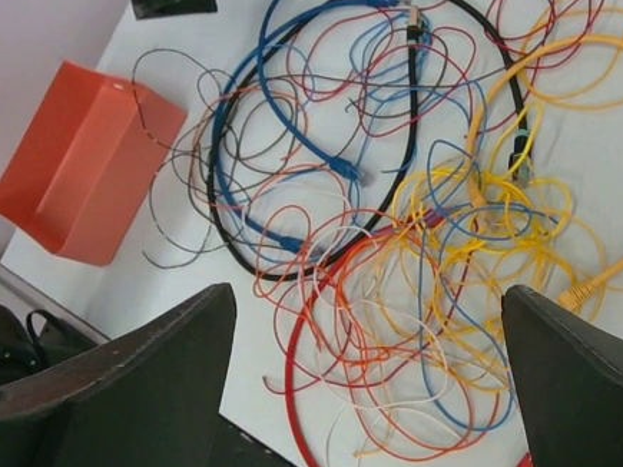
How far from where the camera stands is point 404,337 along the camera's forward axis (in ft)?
1.360

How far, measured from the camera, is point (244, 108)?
0.589m

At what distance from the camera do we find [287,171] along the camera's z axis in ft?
1.738

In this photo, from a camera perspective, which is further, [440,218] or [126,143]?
[126,143]

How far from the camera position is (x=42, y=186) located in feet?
2.390

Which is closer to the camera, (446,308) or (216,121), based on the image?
(446,308)

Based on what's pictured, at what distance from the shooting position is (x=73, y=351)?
569mm

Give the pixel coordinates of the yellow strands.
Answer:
(480, 222)

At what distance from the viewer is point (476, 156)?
0.423 m

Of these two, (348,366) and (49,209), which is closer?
(348,366)

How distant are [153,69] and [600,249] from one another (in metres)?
0.556

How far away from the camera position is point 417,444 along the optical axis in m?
0.386

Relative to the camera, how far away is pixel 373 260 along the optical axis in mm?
448

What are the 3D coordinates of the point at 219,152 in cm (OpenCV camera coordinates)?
(-9.3, -8.3, 58.8)

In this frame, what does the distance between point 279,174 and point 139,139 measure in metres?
0.172

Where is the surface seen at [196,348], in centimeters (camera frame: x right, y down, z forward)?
(-2.4, 2.4, 12.1)

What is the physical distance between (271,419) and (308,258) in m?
0.135

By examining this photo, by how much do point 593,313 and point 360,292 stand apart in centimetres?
17.5
